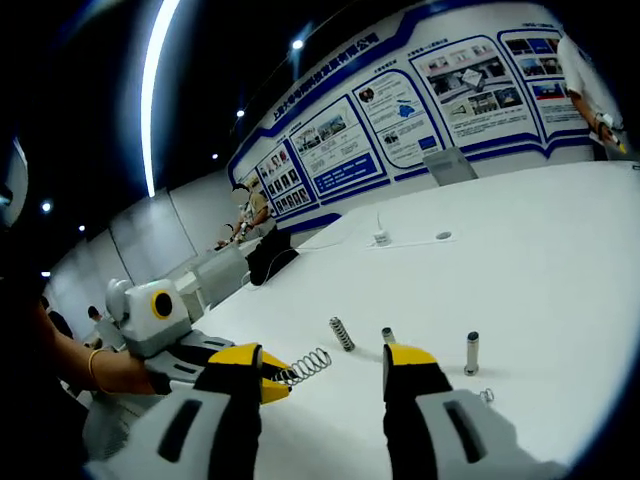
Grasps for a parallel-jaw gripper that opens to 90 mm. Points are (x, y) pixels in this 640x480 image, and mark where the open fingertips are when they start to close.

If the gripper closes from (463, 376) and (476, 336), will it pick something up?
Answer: Yes

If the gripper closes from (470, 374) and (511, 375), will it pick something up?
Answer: No

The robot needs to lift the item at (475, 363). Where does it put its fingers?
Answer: [[462, 380], [481, 333]]

